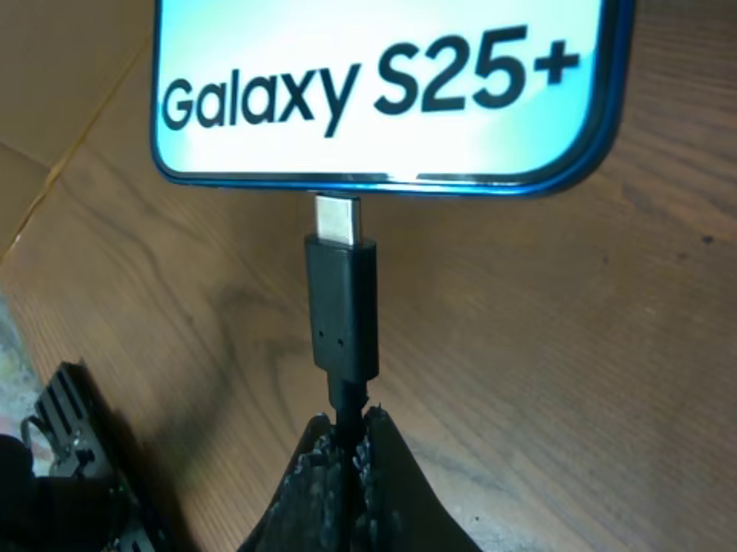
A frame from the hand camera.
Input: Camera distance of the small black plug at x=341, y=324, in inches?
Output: Depth: 3.4 in.
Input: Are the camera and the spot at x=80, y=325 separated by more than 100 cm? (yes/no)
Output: No
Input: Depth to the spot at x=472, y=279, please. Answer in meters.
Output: It's roughly 0.344 m from the lens.
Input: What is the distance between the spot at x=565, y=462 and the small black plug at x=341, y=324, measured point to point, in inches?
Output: Roughly 9.5 in.
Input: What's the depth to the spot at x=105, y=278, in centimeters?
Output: I'd say 58.0 cm.
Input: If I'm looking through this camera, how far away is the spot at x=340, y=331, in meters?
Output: Depth: 0.088 m.
